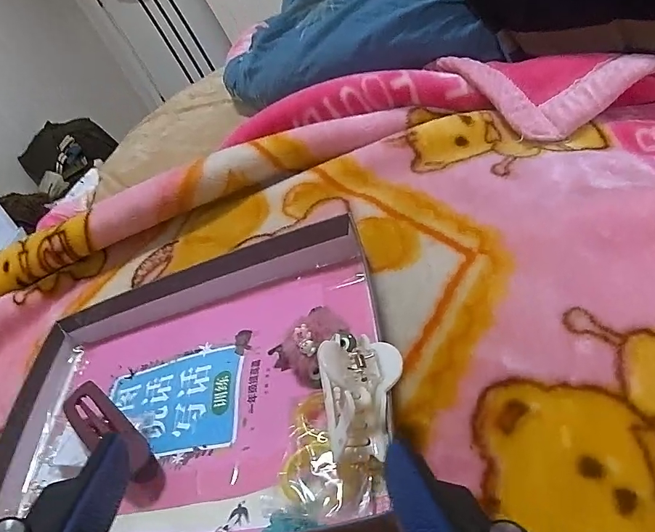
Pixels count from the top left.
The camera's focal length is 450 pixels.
From the camera's viewpoint, is the spot at pixel (x=12, y=146) closer in than the spot at pixel (x=449, y=171)? No.
Estimate how far from the lens the spot at pixel (x=547, y=283) is. Give it in cm. No need to be exact. Say it as you would aloud. Twenty-six centimetres.
Okay, the spot at pixel (x=135, y=231) versus the spot at pixel (x=155, y=22): which one's closer to the camera? The spot at pixel (x=135, y=231).
What's the camera depth reading for the spot at pixel (x=397, y=123)? Give it in cm. No need to be exact. Say it as you would aloud. Forty-seven centimetres.
In this picture, how far from the camera is the spot at pixel (x=40, y=73)? Give it in cm. No need to be exact. Say it as you would aloud. Two hundred ten centimetres.
